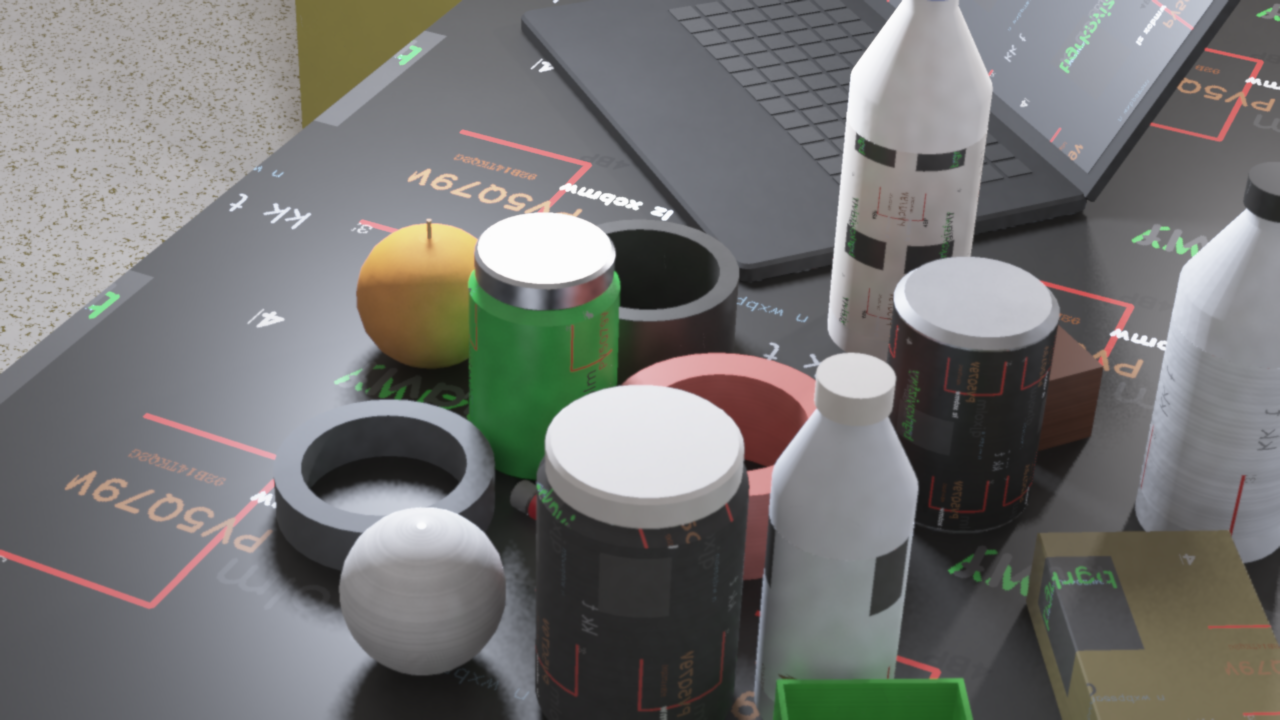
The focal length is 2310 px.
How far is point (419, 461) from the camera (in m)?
1.099
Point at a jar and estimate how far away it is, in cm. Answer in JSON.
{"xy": [538, 330], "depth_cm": 103.3}
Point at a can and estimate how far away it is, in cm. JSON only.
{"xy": [971, 387], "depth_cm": 101.5}
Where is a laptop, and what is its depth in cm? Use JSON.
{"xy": [781, 93], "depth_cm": 139.3}
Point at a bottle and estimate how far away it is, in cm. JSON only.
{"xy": [837, 537], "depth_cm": 88.6}
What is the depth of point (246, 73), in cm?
293.6
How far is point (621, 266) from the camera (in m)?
1.200
